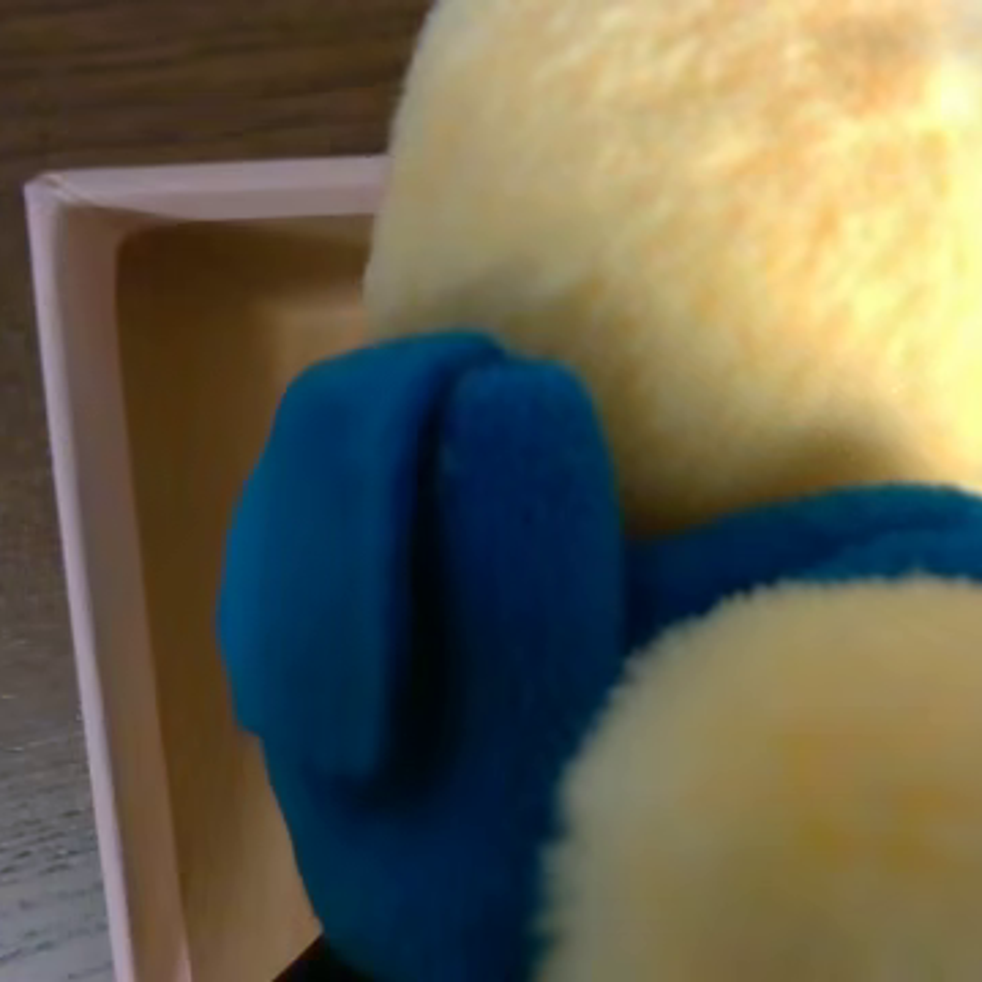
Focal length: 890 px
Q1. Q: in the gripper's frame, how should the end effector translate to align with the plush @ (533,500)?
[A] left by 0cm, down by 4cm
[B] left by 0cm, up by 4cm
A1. B

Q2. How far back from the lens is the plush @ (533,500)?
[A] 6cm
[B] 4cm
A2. A

